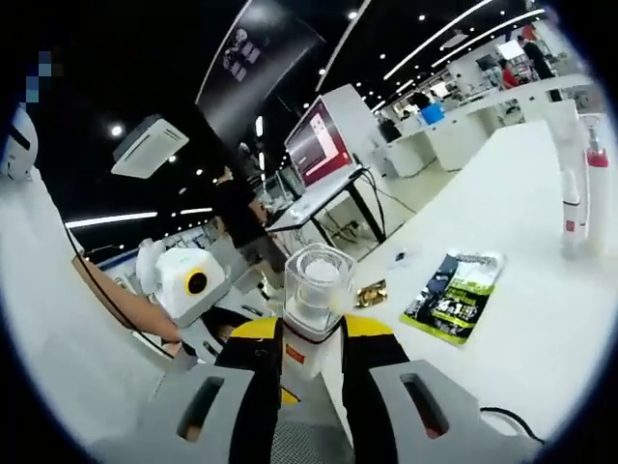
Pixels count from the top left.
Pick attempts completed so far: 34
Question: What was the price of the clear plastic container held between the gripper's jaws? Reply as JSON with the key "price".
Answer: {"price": "can't tell from the photo"}

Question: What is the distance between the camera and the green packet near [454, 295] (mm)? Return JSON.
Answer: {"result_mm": 220}

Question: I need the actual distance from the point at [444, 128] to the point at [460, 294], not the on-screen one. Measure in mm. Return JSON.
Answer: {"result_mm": 2777}

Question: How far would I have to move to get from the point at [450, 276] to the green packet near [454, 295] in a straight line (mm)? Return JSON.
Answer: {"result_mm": 41}

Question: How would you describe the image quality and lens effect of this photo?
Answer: Slightly soft, with strong fisheye distortion

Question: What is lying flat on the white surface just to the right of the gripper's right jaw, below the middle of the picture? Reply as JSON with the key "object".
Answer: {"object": "a black and green packet"}

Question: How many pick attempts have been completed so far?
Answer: So far, 34 pick attempts have been completed.

